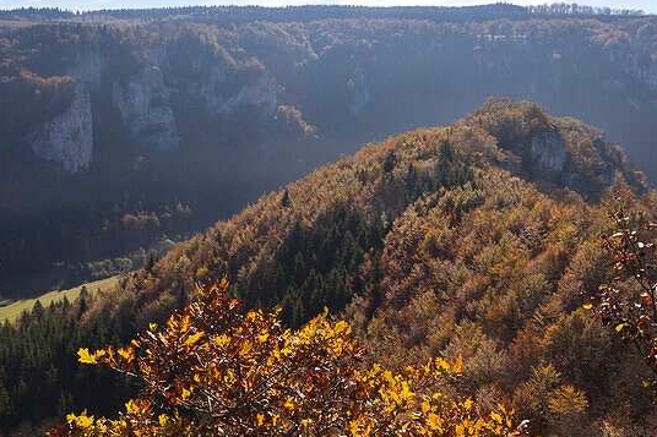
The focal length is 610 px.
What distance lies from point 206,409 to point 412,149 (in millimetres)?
70041

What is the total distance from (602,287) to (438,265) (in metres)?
41.8

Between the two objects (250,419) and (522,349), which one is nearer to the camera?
(250,419)

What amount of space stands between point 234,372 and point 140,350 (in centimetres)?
118

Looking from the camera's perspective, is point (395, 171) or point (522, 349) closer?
point (522, 349)

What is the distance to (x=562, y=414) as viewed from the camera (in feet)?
76.9

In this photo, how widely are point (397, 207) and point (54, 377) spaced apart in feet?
118

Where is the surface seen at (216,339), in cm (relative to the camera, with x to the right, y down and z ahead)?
(-90, 97, 474)

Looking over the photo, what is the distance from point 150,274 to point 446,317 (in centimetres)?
3695

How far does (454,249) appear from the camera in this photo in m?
49.4

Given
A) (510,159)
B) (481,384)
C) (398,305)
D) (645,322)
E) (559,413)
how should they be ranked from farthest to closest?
1. (510,159)
2. (398,305)
3. (481,384)
4. (559,413)
5. (645,322)

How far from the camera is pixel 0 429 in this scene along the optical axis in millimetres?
47420

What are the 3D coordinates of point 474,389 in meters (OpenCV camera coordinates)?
(6.13, 7.47, 27.39)

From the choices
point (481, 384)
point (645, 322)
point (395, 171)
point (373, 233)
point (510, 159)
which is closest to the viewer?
point (645, 322)

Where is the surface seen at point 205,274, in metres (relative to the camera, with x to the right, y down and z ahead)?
(-11.28, 5.19, 54.25)

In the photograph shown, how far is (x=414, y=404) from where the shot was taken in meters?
5.83

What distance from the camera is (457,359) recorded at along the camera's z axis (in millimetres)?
5043

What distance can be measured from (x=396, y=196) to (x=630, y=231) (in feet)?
196

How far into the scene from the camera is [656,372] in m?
4.36

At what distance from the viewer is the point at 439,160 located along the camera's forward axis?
66.9 m

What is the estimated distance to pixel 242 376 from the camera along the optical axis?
480cm

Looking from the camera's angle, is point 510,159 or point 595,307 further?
point 510,159

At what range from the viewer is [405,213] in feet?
189
